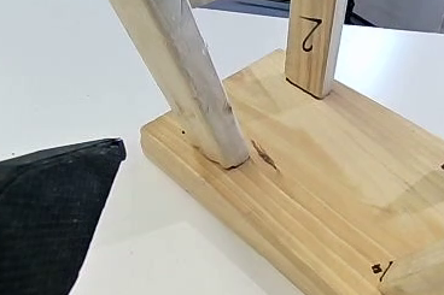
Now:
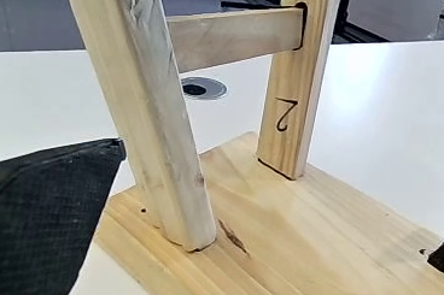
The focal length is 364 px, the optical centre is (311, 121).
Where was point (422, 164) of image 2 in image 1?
hidden
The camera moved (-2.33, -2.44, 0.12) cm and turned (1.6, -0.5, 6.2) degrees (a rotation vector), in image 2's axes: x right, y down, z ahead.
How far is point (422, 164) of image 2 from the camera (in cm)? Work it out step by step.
Match in image 1: hidden, so can't triangulate
Estimated depth ~ 37.1 cm
